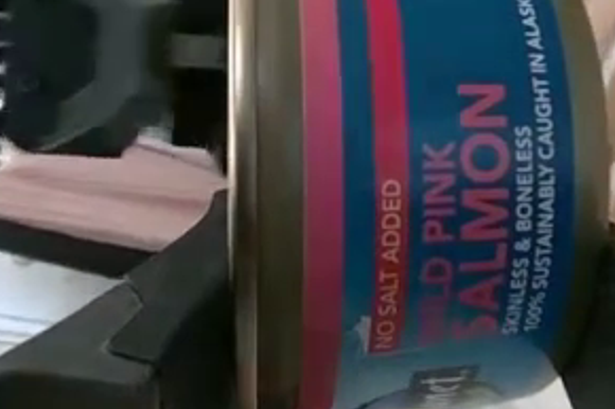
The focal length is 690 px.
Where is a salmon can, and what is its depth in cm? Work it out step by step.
Pixel: (416, 153)
Endpoints: (230, 163), (607, 163)
Span in pixels = 607 - 230 = 377 px
True span ≈ 4.5 cm
Distance = focal length × true span / span in pixels = 690 × 4.5 / 377 = 8.2 cm
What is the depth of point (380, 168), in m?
0.07
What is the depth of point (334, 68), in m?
0.08
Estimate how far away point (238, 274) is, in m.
0.08
